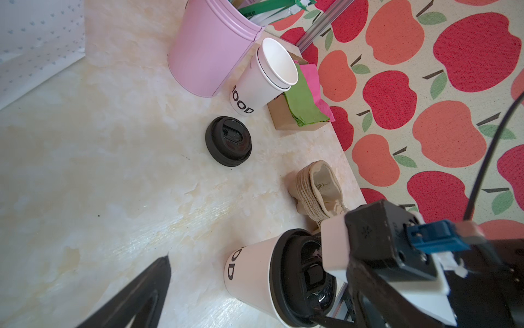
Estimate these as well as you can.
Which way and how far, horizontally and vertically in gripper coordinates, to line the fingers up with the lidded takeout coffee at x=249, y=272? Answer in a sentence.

You'd move 0.3 inches left and 4.7 inches down.

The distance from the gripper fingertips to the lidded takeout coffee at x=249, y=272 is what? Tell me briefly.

approx 5.5 inches

